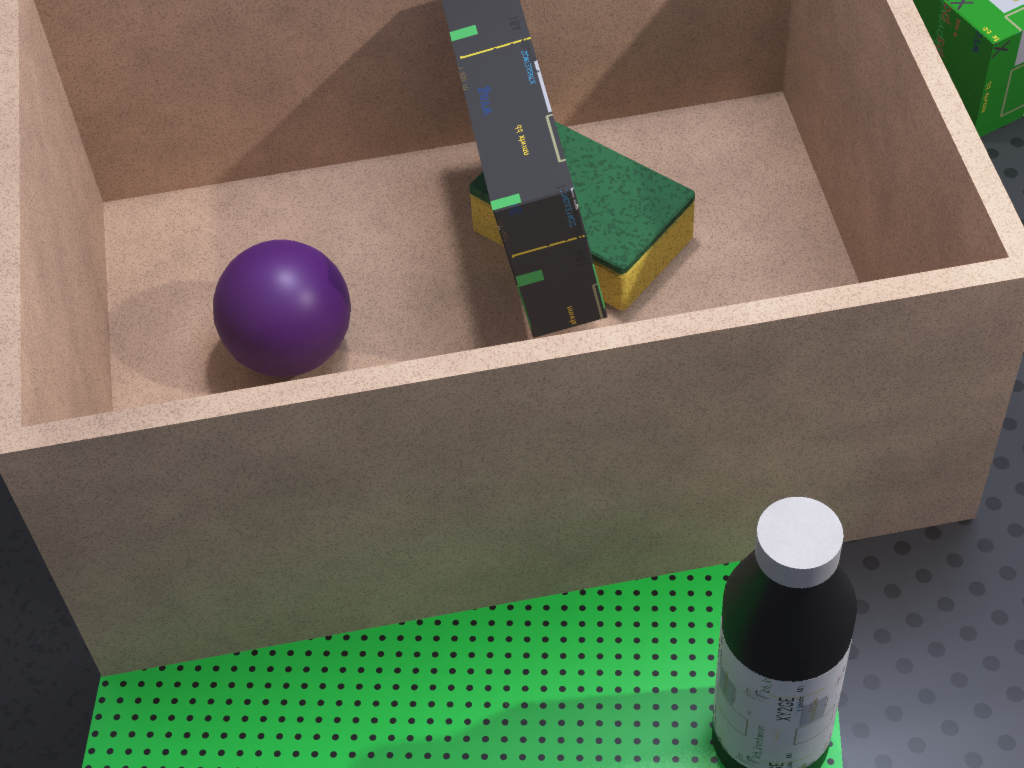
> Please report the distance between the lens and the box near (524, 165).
77.1 centimeters
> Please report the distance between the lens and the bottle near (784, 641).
63.2 centimeters
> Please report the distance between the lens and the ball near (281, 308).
81.7 centimeters
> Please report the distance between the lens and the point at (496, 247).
91.1 centimeters
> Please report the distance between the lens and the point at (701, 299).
88.2 centimeters
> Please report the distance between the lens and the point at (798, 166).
93.5 centimeters
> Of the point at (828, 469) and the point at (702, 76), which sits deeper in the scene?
the point at (702, 76)
